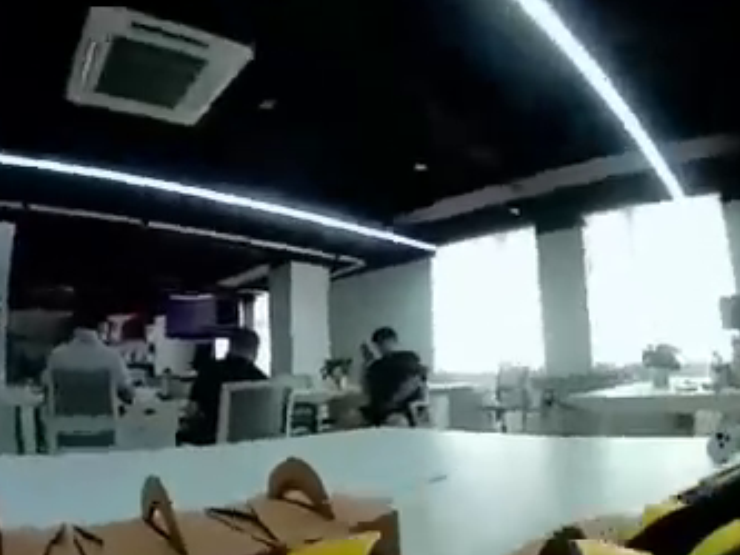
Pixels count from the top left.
Which of pixel (661, 129) or pixel (161, 78) is the shorter distance from the camera?
A: pixel (161, 78) B: pixel (661, 129)
Answer: A
Give the depth of pixel (172, 72) relative to the camera.
A: 7.14 m B: 1.23 m C: 2.21 m D: 3.97 m
Answer: C
Of the two, pixel (423, 89) and pixel (616, 229), which one is farther back?
A: pixel (423, 89) B: pixel (616, 229)
Answer: B
Does the gap between the lens and pixel (90, 156) exceed 1.4 m?
A: Yes B: No
Answer: A
So how far away from us is pixel (118, 411) in this picture?
A: 5.15 m B: 2.46 m C: 0.56 m D: 1.18 m
Answer: B
